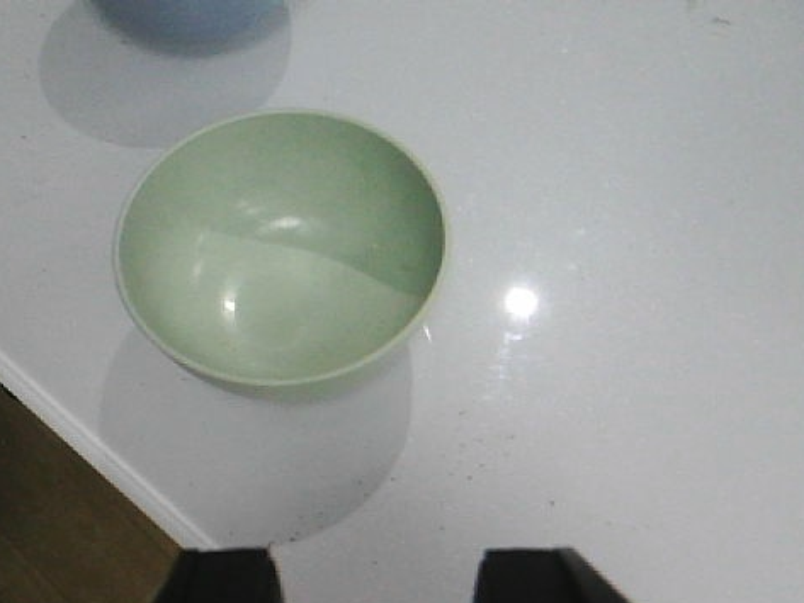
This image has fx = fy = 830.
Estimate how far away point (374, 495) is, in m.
0.35
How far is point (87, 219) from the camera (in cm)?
41.2
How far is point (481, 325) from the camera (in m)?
0.38
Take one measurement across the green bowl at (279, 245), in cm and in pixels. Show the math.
Actual size ≈ 12.8 cm
Edges: (116, 248), (442, 248)
Apparent size = 442 − 116 = 326 px
